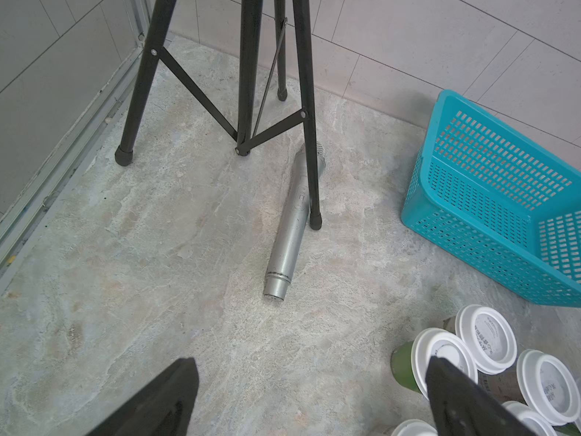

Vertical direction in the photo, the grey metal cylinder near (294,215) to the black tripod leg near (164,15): up.
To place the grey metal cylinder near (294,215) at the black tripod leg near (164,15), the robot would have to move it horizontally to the left in the image.
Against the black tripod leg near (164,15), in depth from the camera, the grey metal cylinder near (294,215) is farther.
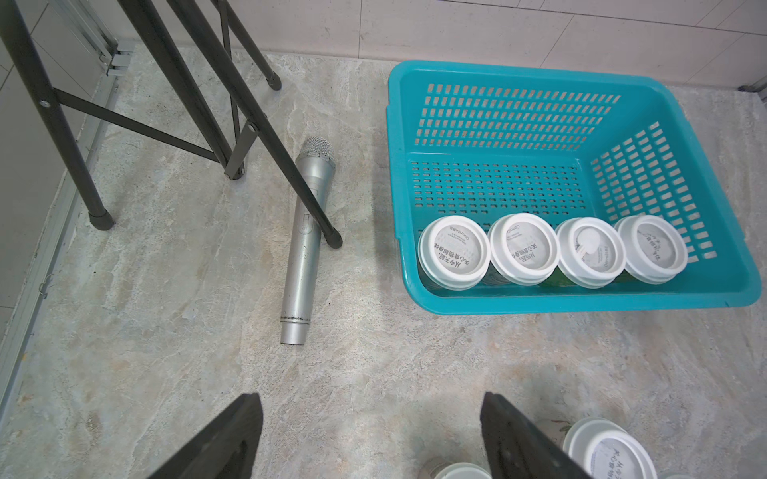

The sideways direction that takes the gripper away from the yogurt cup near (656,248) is left.
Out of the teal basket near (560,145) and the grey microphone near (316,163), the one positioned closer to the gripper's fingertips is the grey microphone.
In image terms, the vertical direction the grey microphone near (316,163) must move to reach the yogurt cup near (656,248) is down.
